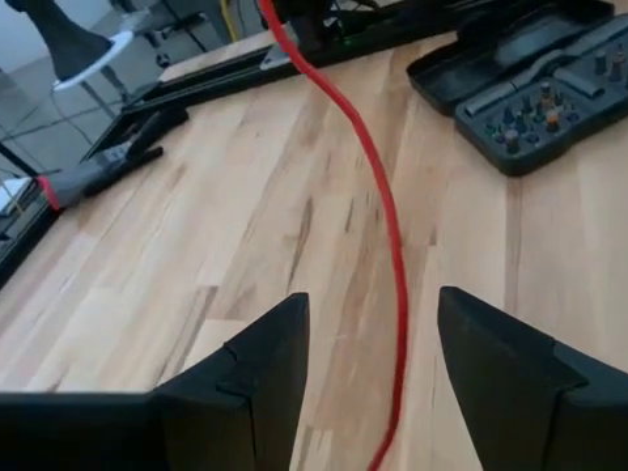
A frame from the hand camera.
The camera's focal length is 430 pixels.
[request] How far from the camera would you say point (24, 206) is?
[reply] The depth is 2.722 metres.
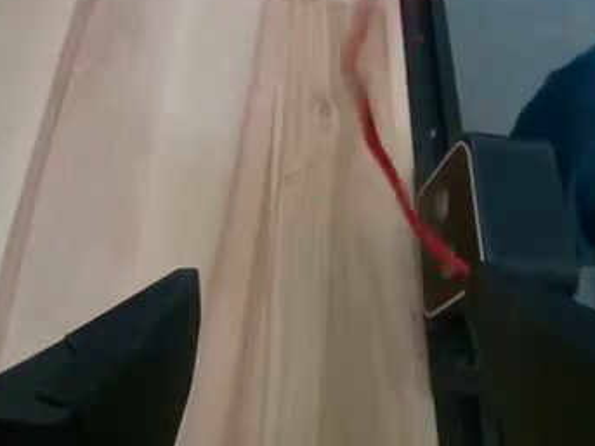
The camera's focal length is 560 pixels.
[request] How far from the camera would you say the black frame rail at (418, 68) is?
[reply] The depth is 0.232 metres.
